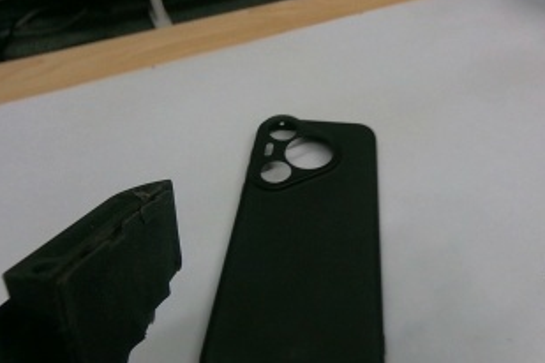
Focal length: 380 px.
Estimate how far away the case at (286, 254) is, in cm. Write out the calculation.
Actual size ≈ 7.6 cm
Endpoints: (226, 254), (380, 254)
Size in the image = 380 - 226 = 154 px
Distance = focal length * actual size / size in the image = 380 * 7.6 / 154 = 18.8 cm
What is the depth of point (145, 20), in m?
1.56
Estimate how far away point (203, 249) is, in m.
0.20
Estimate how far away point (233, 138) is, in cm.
25.5
